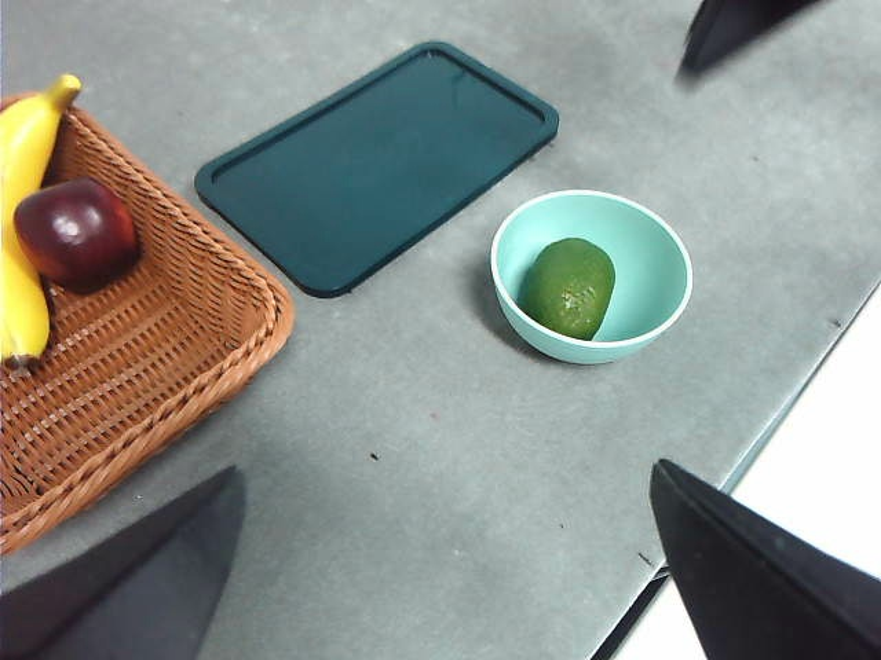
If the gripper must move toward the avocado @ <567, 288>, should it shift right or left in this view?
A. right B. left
A. right
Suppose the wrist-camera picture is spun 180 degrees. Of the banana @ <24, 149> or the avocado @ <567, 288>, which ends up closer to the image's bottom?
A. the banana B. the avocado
A. the banana
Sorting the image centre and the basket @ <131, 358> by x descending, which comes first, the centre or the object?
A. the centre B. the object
A. the centre
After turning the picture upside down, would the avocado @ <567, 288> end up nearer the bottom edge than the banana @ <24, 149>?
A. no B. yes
A. no
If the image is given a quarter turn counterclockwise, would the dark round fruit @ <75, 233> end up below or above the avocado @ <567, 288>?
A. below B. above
A. below
